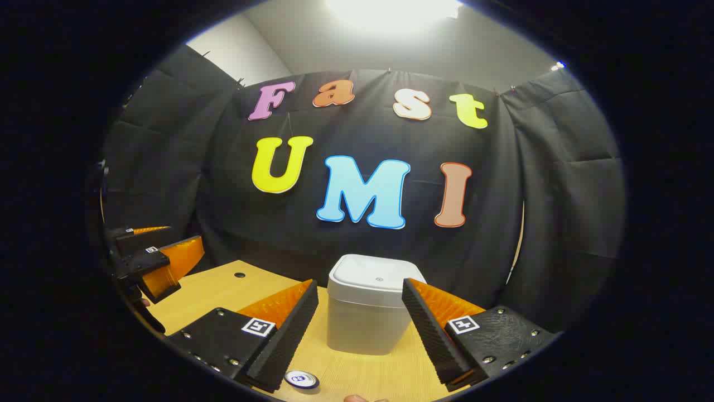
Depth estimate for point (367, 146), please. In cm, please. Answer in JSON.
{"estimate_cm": 65.9}
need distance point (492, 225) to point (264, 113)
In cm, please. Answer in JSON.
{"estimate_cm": 124.9}
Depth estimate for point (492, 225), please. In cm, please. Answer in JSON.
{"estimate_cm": 59.6}
